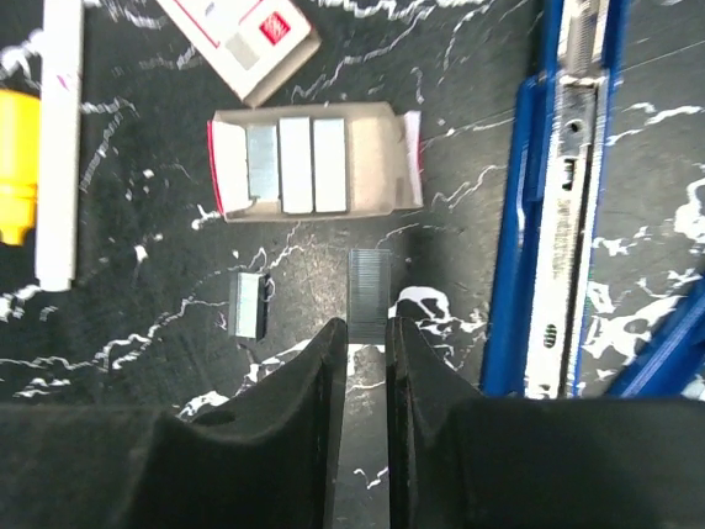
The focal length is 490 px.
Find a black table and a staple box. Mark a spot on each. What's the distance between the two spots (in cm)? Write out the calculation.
Black table: at (149, 366), depth ≈ 21.3 cm
Staple box: at (314, 162), depth ≈ 18.8 cm
Difference across the image ≈ 11.5 cm
Depth difference = 21.3 - 18.8 = 2.5 cm
Total distance = sqrt(difference across the image^2 + depth difference^2) = sqrt(11.5^2 + 2.5^2) = 11.8 cm
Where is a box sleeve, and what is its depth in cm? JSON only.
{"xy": [236, 22], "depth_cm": 17.8}
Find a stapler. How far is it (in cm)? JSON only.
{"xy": [561, 181], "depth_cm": 16.3}
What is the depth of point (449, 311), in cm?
19.7
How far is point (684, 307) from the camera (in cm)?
18.5
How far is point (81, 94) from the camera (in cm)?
20.3
